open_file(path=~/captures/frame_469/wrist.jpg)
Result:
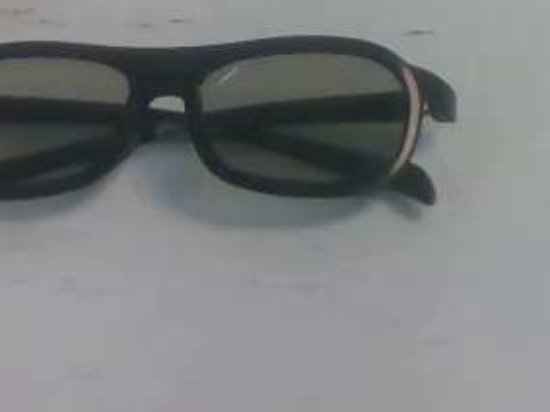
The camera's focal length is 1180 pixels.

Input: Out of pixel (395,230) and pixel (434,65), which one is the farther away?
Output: pixel (434,65)
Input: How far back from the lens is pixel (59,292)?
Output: about 31.1 cm
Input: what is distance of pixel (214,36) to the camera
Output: about 38.1 cm
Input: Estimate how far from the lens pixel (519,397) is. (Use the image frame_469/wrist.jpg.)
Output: about 26.8 cm
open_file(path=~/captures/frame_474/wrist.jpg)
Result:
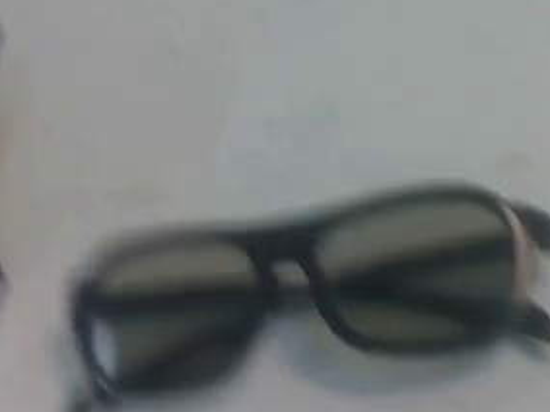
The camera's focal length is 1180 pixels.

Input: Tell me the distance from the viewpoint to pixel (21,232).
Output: about 43.6 cm
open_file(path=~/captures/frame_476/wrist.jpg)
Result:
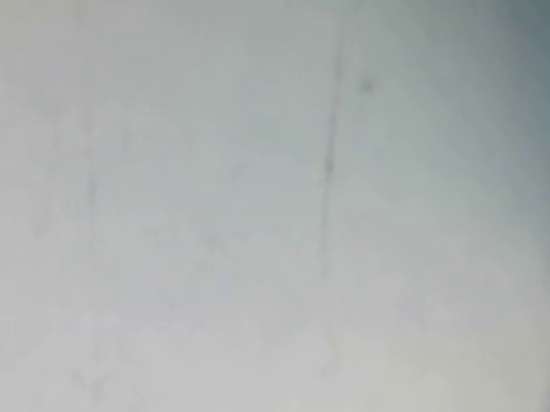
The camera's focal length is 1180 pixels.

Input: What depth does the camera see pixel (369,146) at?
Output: about 12.7 cm
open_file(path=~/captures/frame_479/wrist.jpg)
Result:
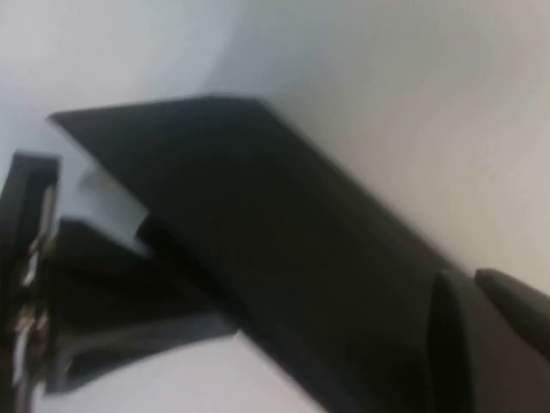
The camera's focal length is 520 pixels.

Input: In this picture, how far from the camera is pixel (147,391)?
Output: about 26.3 cm
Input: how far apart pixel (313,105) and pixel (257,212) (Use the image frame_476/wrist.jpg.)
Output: about 1.4 cm
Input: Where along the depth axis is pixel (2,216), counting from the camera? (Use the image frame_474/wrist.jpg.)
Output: about 44.6 cm
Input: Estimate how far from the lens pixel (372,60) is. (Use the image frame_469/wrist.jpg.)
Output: about 32.6 cm
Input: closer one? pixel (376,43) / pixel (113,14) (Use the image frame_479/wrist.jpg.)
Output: pixel (376,43)
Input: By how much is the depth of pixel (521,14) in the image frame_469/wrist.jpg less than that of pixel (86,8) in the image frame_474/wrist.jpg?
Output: 17.6 cm
